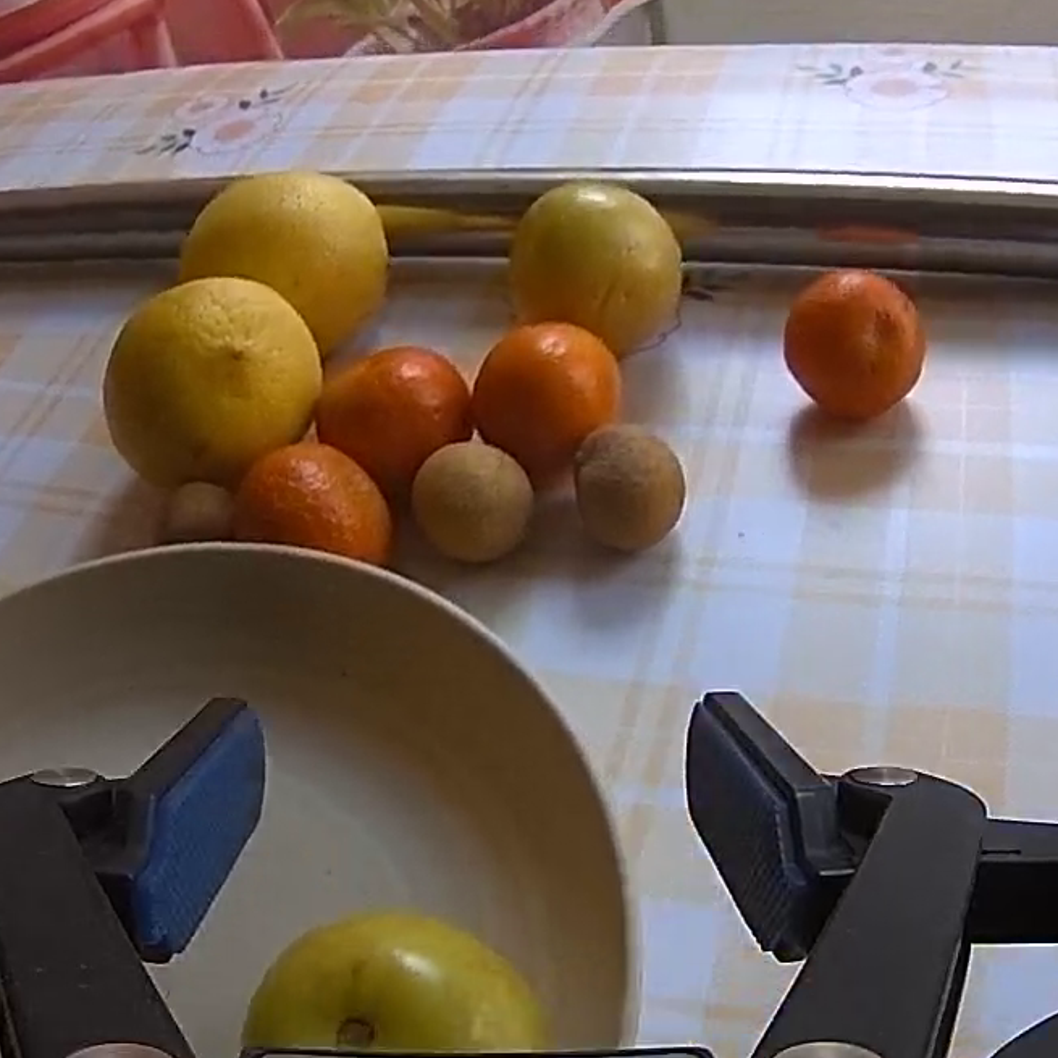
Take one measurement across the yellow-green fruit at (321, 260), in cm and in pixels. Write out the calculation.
Real size ≈ 5.6 cm
Edges: (210, 201), (384, 294)
Size in pixels = √((384 - 210)² + (294 - 201)²) = 197 px
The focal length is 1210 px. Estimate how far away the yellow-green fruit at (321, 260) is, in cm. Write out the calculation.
Depth = focal length · real size / size in pixels = 1210 · 5.6 / 197 = 34.4 cm
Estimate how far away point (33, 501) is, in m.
0.333
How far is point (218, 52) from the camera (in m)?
0.922
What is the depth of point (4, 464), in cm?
35.0
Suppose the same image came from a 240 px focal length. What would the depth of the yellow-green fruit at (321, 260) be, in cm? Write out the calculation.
Depth = focal length · real size / size in pixels = 240 · 5.6 / 197 = 6.8 cm
